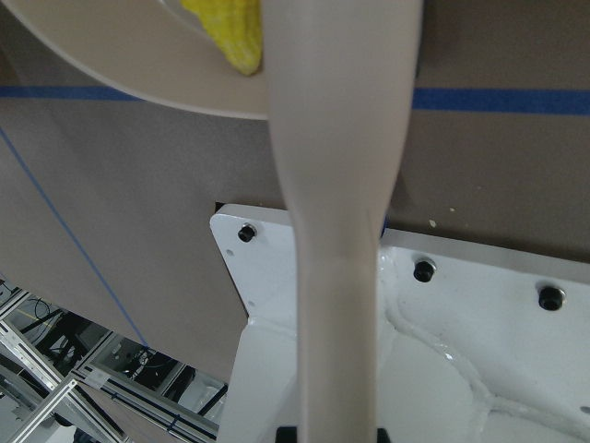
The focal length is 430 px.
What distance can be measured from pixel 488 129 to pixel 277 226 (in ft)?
0.455

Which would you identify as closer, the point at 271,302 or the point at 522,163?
the point at 522,163

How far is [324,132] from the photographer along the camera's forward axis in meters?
0.140

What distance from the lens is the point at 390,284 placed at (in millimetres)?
251

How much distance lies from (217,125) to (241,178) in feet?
0.129

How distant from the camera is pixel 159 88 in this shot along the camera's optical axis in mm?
192

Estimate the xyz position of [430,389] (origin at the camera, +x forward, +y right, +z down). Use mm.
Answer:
(258, 82, 103)

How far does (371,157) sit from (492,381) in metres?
0.198

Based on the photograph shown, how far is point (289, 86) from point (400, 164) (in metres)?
0.094

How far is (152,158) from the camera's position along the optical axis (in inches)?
12.60

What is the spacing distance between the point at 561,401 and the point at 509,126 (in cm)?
17.3

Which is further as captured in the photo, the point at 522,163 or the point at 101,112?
the point at 101,112

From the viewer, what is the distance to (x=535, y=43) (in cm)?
15.5

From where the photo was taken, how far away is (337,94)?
138 millimetres

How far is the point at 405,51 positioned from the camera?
0.486 ft

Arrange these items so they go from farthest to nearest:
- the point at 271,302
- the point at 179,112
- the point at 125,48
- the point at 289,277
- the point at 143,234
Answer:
the point at 143,234, the point at 271,302, the point at 289,277, the point at 179,112, the point at 125,48

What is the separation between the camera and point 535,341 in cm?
22.7

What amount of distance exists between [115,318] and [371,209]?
58.4 cm

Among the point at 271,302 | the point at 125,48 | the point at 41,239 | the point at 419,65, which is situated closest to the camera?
the point at 419,65

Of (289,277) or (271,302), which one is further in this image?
(271,302)

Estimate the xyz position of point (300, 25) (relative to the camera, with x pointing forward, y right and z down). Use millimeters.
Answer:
(135, 1, -62)

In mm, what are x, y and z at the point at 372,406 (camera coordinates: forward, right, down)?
(131, 24, 57)

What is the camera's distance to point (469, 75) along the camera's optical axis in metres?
0.173
